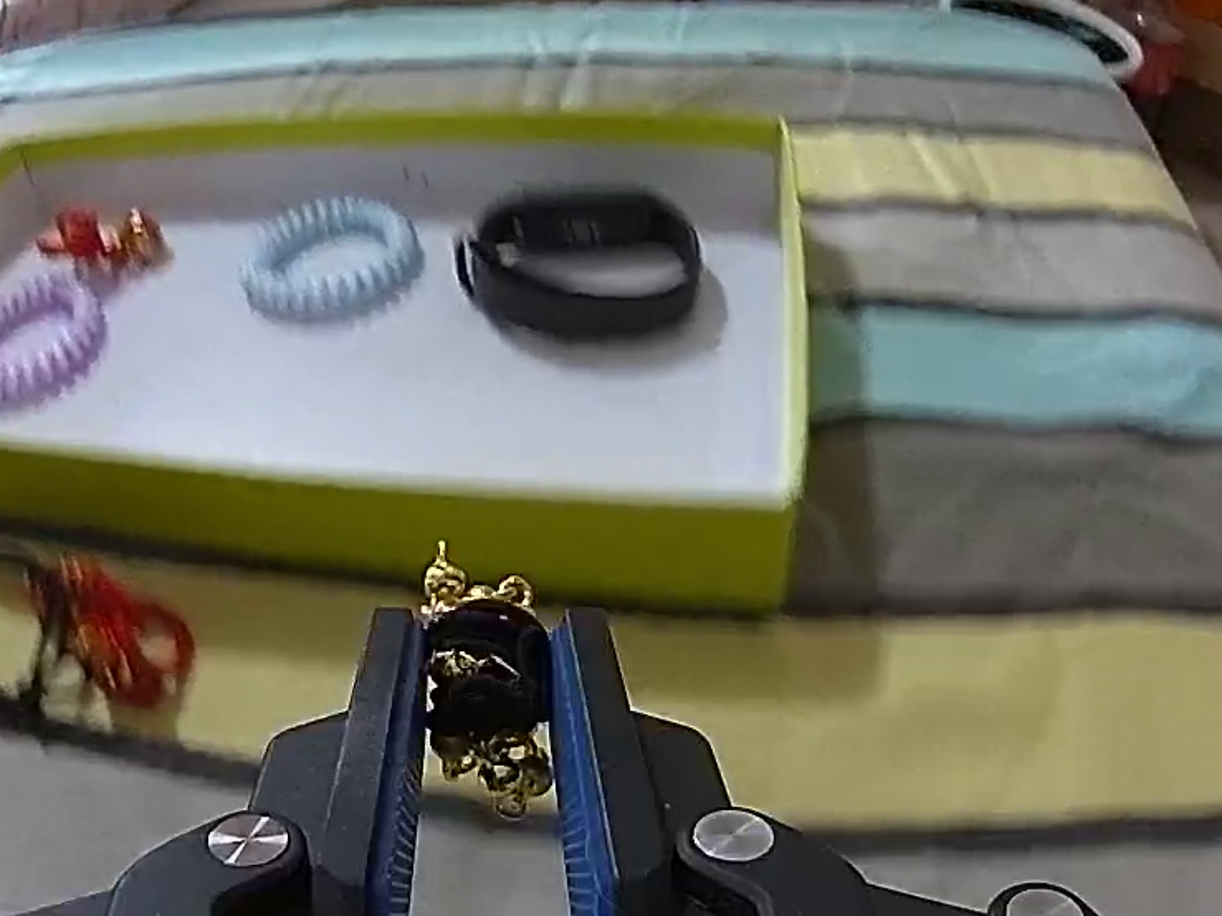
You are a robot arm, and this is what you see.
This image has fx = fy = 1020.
Is the black wristband at column 571, row 222 nearer the camera than the shallow yellow-green box, or is it the reverse? Answer in a sentence.
Looking at the black wristband at column 571, row 222 and the shallow yellow-green box, what sits nearer the lens is the shallow yellow-green box.
Hey, how wide's the black wristband at column 571, row 222? No need to be exact. Answer in a sentence.
The real-world width of the black wristband at column 571, row 222 is close to 0.07 m.
How far does the shallow yellow-green box at column 700, row 498 sit from the striped bedspread at column 1067, row 639? No need to be exact. Answer in a sentence.
The direct distance between the striped bedspread at column 1067, row 639 and the shallow yellow-green box at column 700, row 498 works out to 0.09 m.
Please tell me the depth of the striped bedspread as seen from the camera. No need to be exact. Answer in a sentence.
The striped bedspread appears at a camera distance of 0.18 m.
